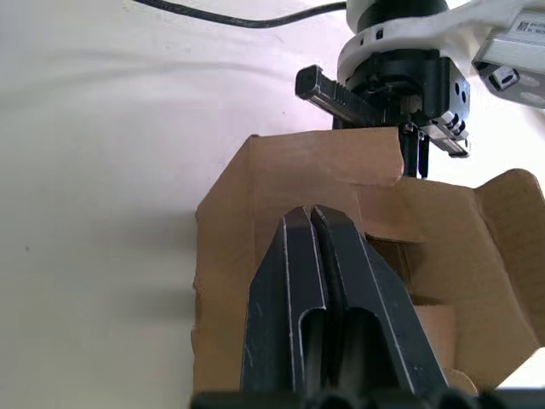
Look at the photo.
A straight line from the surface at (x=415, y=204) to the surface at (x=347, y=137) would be 3.6 cm long.
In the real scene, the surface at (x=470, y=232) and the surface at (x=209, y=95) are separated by 16.1 cm, point to point.
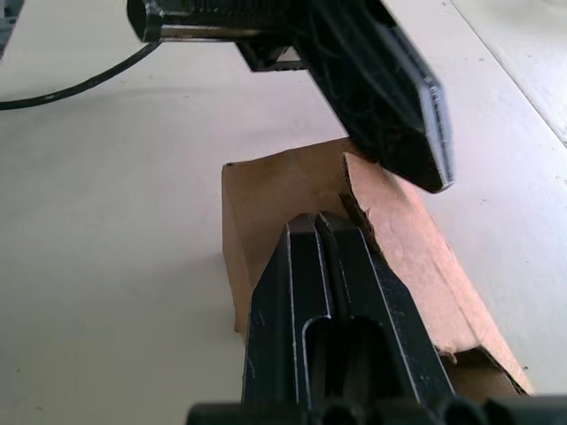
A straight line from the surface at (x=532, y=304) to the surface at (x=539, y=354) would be 2.3 cm long.
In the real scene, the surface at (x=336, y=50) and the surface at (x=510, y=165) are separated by 16.7 cm, point to point.
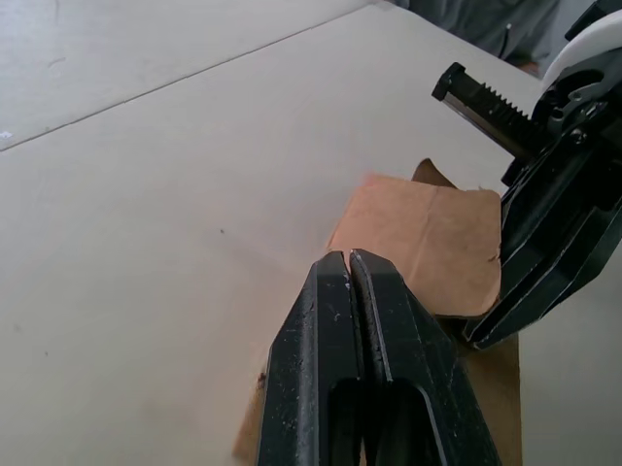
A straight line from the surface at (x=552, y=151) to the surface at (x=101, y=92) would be 24.7 cm long.
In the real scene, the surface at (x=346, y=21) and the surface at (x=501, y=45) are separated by 53.2 cm, point to point.
